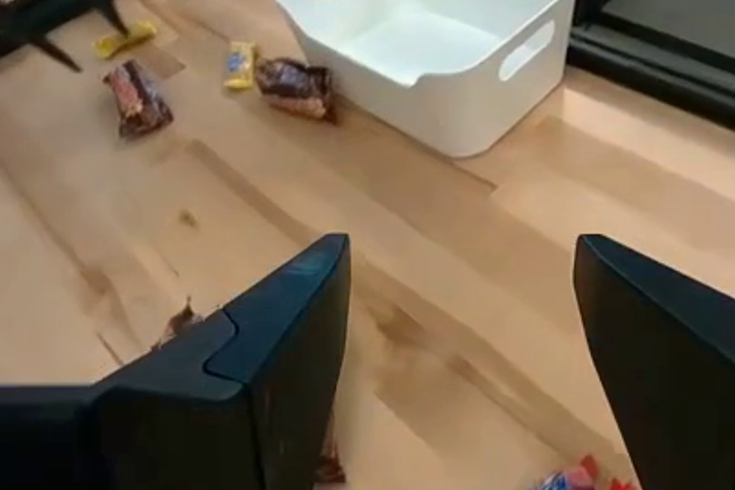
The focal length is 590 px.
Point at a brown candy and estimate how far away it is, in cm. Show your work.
Location: (291, 83)
Opposite edges: (291, 111), (303, 65)
Apparent size = sqrt((303 - 291)**2 + (111 - 65)**2) = 48 px
Actual size ~ 3.6 cm
Distance = focal length * actual size / apparent size = 590 * 3.6 / 48 = 44.2 cm
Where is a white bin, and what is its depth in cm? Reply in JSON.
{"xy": [437, 31], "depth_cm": 49.9}
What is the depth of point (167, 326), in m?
0.345
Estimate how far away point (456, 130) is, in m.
0.377
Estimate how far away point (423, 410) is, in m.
0.291
